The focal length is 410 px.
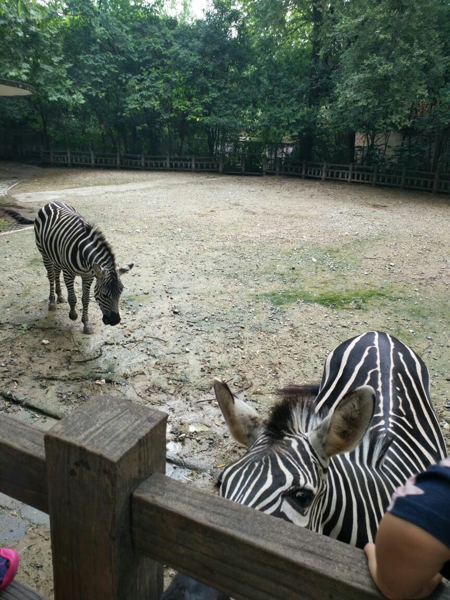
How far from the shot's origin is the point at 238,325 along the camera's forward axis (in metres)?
5.36

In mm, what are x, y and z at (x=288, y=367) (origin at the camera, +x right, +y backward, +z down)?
(686, -4445, 737)

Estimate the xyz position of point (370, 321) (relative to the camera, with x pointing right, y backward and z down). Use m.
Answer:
(1.95, -5.49, 0.28)

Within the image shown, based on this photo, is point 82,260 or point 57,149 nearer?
point 82,260

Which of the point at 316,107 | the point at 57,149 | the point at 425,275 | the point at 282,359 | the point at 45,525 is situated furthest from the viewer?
the point at 57,149

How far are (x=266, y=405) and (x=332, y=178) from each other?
17544 millimetres

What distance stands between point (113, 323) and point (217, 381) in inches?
135

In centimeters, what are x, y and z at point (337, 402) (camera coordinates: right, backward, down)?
(67, -245, 61)

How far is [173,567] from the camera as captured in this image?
0.91 metres

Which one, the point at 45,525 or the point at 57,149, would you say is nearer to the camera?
the point at 45,525

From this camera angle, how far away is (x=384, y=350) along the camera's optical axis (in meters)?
2.79

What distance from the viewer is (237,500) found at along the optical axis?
138cm

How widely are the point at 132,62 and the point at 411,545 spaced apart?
25789 millimetres

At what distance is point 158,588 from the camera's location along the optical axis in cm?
109

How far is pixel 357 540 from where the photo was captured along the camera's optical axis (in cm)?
171

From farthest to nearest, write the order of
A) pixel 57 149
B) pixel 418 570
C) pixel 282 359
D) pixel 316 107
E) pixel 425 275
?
pixel 57 149 > pixel 316 107 > pixel 425 275 > pixel 282 359 > pixel 418 570

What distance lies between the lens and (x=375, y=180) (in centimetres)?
1788

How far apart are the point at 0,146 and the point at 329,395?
1117 inches

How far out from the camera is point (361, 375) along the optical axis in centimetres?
260

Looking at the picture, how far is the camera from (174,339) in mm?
4953

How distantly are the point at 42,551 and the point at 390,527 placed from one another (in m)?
2.35

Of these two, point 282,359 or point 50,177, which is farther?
point 50,177

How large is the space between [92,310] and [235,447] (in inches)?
128
